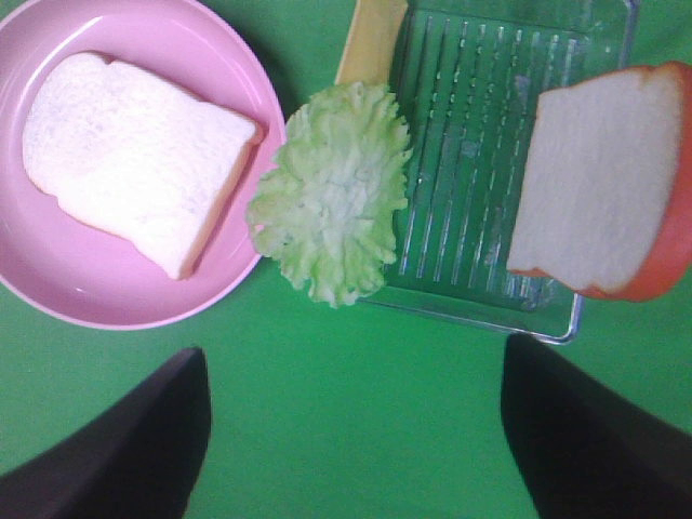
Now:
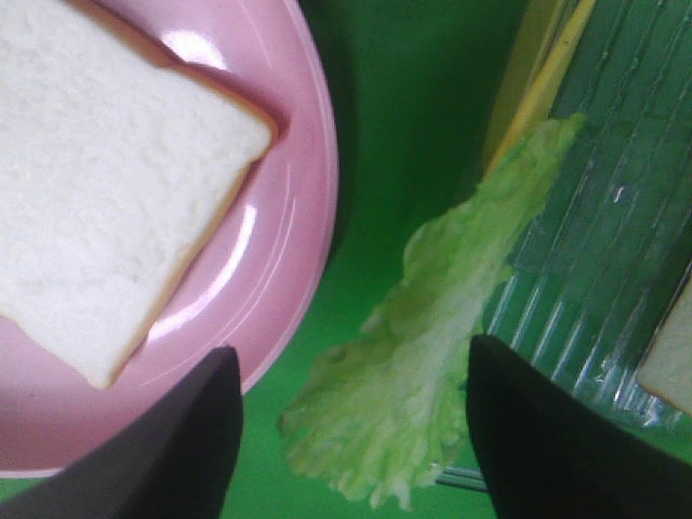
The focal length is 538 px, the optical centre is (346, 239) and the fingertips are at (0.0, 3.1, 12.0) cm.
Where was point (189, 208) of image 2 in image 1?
[218, 169]
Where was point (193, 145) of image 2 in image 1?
[217, 136]
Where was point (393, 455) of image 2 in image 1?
[319, 269]
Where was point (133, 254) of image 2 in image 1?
[190, 197]
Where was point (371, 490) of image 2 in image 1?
[308, 285]
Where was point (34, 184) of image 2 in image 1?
[143, 164]
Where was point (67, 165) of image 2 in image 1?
[159, 153]
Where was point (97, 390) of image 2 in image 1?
[173, 280]
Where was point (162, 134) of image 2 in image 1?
[203, 132]
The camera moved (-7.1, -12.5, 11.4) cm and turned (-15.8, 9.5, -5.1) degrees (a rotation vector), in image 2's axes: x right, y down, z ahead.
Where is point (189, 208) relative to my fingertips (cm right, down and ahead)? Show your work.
Match in image 1: (218, 169)
Lens distortion: small
With the camera's turn undone = (218, 169) rotated by (15.8, -9.5, 5.1) degrees = (118, -19)
Parallax in y = -19 - 208 = -227 px
Pixels from centre = -19 - 239 = -258 px
Depth = (focal length * move down - pixels from centre * move ahead) / parallax = (538 * (-12.5) - (-258) * 11.4) / (-227) = (-6725 - (-2941.2)) / (-227) = -3783.8 / (-227) = 16.7 cm
Right of the camera = (x - centre x) * depth / focal length = (189 - 346) * 16.7 / 538 = -4.9 cm
Down from the camera = (y - centre y) * depth / focal length = (208 - 239) * 16.7 / 538 = -1.0 cm
Offset = (right, down, depth) - fingertips = (-4.9, -1.0, 16.7) - (0.0, 3.1, 12.0) = (-4.9, -4.1, 4.7) cm
Would the fingertips close on that exact spot? no
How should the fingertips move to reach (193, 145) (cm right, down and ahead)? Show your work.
Match in image 1: (217, 136)
Lens distortion: small
With the camera's turn undone = (217, 136) rotated by (15.8, -9.5, 5.1) degrees = (117, -61)
Parallax in y = -61 - 145 = -206 px
Pixels from centre = -61 - 239 = -300 px
Depth = (focal length * move down - pixels from centre * move ahead) / parallax = (538 * (-12.5) - (-300) * 11.4) / (-206) = (-6725 - (-3420)) / (-206) = -3305 / (-206) = 16.0 cm
Right of the camera = (x - centre x) * depth / focal length = (193 - 346) * 16.0 / 538 = -4.6 cm
Down from the camera = (y - centre y) * depth / focal length = (145 - 239) * 16.0 / 538 = -2.8 cm
Offset = (right, down, depth) - fingertips = (-4.6, -2.8, 16.0) - (0.0, 3.1, 12.0) = (-4.6, -5.9, 4.0) cm
Would the fingertips close on that exact spot? no
